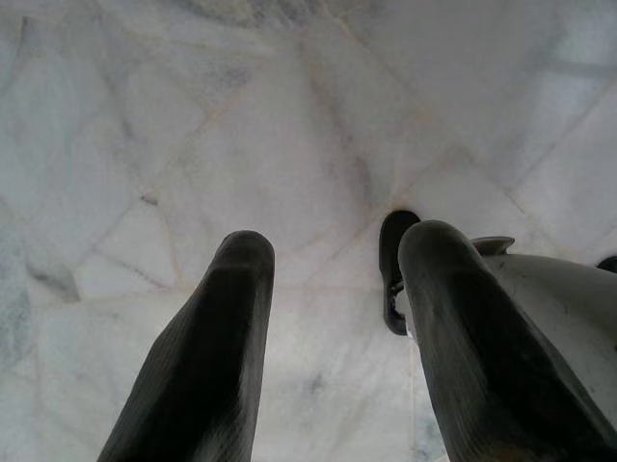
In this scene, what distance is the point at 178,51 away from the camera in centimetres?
62.4

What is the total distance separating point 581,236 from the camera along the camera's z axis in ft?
1.921

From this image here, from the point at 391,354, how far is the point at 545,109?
43.9 cm

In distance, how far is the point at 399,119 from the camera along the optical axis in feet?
1.952

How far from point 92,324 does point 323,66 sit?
586 millimetres

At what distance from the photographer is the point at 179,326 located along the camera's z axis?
0.065 m

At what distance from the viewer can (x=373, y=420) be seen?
638 mm

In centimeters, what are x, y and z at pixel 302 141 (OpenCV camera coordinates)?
(-1.5, -13.7, 61.3)

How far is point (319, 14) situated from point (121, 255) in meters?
0.504

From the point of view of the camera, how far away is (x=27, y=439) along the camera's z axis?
0.720 m

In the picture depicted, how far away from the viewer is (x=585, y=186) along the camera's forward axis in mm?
581

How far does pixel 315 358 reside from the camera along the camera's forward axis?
64.3cm

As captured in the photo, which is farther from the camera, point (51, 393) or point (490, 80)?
point (51, 393)

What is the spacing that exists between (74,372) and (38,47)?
566 millimetres

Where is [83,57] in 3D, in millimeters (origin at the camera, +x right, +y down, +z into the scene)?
(-378, -286, 647)

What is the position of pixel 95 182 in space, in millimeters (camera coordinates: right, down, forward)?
(-366, -80, 662)

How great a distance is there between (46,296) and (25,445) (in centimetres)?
28.3

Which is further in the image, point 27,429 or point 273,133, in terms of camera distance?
point 27,429

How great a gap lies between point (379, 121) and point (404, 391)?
0.427 metres

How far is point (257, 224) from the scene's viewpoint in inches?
24.87

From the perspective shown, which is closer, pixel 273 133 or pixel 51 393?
pixel 273 133
